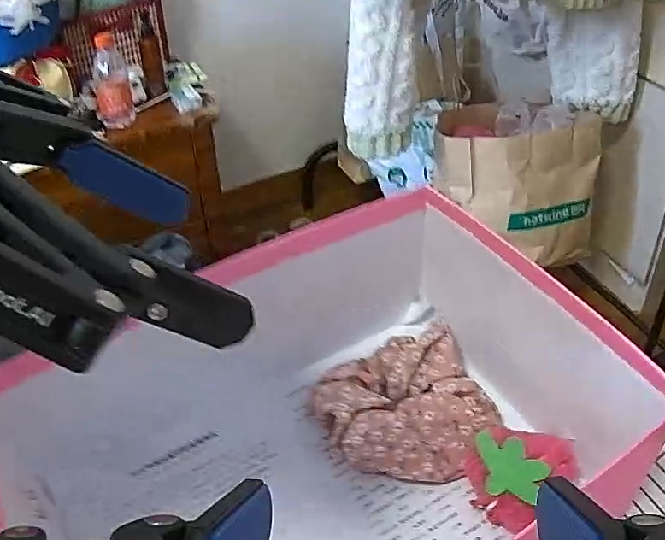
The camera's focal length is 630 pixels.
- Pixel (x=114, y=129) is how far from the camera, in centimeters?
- approx. 109.1 cm
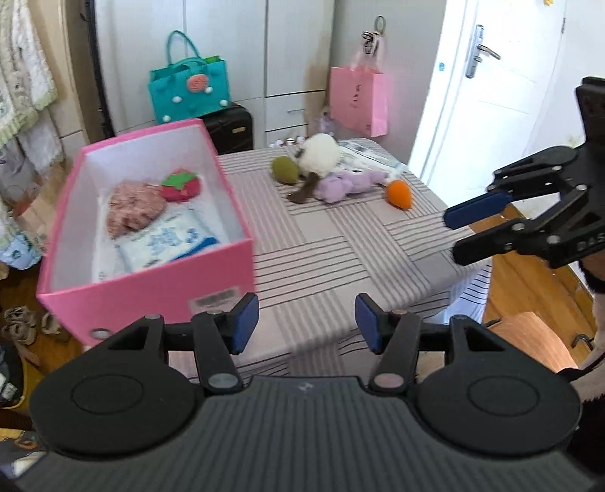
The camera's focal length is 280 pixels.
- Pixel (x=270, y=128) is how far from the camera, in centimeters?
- approx. 136.2 cm
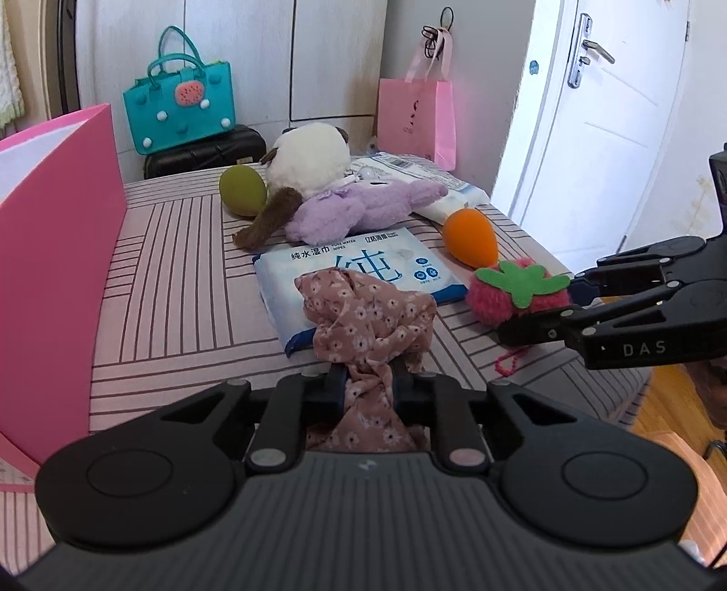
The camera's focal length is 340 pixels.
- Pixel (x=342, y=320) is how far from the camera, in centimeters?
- approx. 13.7 cm
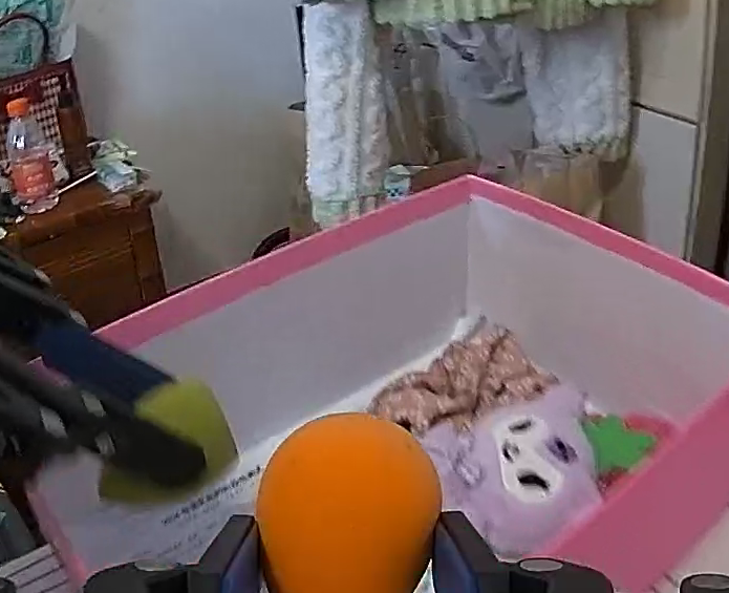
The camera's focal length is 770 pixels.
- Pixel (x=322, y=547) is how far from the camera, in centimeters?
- approx. 13.1 cm
